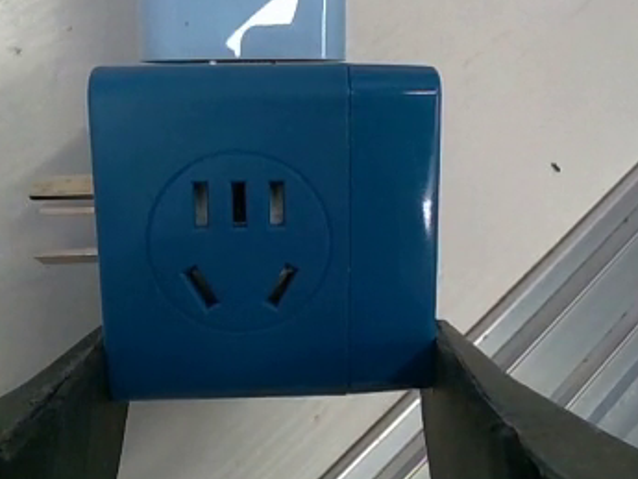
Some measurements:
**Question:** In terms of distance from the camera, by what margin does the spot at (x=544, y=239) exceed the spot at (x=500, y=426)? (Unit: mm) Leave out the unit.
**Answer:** 162

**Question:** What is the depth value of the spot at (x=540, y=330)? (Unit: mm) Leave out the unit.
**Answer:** 252

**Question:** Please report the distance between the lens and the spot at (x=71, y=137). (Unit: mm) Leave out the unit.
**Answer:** 176

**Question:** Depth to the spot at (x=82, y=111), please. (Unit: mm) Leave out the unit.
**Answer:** 176

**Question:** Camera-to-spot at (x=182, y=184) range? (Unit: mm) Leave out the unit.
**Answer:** 120

